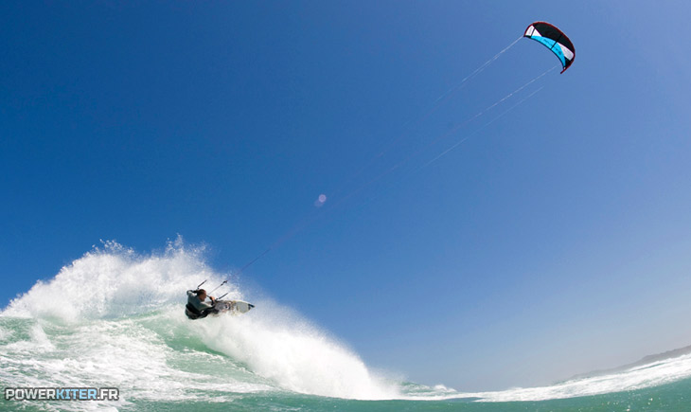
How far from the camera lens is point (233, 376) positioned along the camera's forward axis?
451 inches

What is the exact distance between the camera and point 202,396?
8.12 metres

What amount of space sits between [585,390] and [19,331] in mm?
18801

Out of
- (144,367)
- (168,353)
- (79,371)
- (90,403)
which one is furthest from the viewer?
(168,353)

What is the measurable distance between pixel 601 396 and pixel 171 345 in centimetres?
1467

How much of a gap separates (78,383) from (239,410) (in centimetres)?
385

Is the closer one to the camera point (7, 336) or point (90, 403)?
point (90, 403)

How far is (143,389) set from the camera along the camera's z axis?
7.97 metres

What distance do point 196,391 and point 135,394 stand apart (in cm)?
149

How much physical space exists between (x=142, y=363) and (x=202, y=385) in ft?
8.56

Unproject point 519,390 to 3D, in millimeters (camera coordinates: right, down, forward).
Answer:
(7107, 7553, 13391)

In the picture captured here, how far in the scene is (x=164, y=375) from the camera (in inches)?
380

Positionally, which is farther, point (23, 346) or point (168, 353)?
point (168, 353)

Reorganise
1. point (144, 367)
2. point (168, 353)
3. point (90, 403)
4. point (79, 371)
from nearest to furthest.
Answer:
1. point (90, 403)
2. point (79, 371)
3. point (144, 367)
4. point (168, 353)

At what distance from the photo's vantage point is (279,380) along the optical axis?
13.6 metres

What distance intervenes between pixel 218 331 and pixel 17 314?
787 cm

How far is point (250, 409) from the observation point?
729 centimetres

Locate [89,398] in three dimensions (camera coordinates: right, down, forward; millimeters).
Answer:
(-5217, 3915, 6668)

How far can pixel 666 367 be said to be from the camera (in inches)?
482

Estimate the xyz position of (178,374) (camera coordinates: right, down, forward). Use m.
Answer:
(-5.17, 5.21, 10.12)

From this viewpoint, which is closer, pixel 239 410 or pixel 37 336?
pixel 239 410

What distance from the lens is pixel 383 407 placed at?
8141mm

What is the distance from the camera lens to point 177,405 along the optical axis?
719 centimetres
